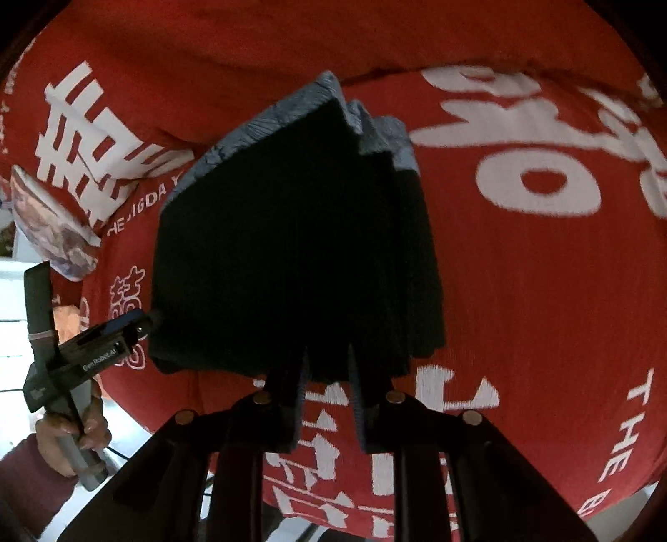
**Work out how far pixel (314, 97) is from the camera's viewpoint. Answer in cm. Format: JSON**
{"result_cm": 14.0}

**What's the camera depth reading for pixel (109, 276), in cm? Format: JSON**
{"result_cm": 40.0}

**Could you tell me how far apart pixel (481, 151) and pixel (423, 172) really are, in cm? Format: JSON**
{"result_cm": 5.7}

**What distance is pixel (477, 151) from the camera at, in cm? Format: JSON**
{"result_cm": 16.3}

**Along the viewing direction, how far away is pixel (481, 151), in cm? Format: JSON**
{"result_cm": 16.2}

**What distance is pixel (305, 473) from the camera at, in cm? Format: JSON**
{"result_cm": 19.4}

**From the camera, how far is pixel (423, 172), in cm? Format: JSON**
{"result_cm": 18.2}

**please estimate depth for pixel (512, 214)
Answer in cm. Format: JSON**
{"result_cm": 14.7}

